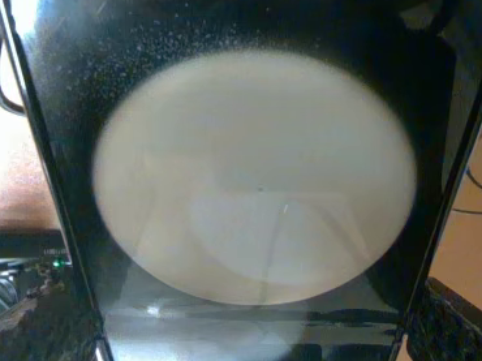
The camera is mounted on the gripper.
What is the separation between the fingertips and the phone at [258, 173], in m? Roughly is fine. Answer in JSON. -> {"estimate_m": 0.04}
